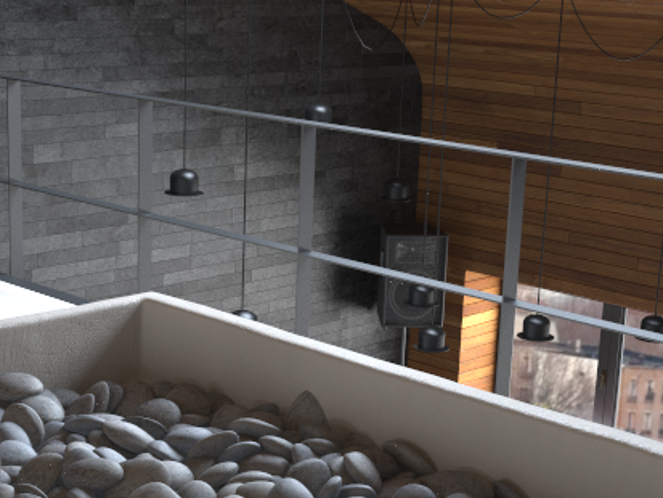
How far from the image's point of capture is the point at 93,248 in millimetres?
8652

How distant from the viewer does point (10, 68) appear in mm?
8010

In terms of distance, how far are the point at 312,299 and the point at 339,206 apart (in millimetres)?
694

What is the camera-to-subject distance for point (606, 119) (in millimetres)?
9619

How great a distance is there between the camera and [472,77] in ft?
33.7

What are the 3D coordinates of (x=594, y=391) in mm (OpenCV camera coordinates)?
(1937, 1049, 10514)

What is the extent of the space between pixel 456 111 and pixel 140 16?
2.81 m

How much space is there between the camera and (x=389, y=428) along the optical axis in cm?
331

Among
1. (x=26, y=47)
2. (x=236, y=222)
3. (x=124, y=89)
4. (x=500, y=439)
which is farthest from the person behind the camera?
(x=236, y=222)

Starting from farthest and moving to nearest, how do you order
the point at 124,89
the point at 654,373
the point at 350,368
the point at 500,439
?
the point at 654,373 → the point at 124,89 → the point at 350,368 → the point at 500,439

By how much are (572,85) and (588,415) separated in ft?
8.21

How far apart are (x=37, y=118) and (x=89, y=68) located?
457mm

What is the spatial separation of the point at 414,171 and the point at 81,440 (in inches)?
302

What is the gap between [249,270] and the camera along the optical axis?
9.66 meters

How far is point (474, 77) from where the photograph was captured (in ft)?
33.7

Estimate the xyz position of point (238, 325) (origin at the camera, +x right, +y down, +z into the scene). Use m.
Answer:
(-0.24, 0.20, 3.64)

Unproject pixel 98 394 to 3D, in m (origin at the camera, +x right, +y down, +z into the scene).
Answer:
(-0.60, 0.37, 3.63)

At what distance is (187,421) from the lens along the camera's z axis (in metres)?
3.47

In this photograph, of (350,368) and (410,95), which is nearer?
(350,368)

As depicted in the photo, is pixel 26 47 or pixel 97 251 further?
pixel 97 251

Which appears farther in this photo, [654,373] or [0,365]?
[654,373]

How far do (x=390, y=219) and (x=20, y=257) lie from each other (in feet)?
14.7

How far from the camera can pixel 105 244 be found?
8.71 metres
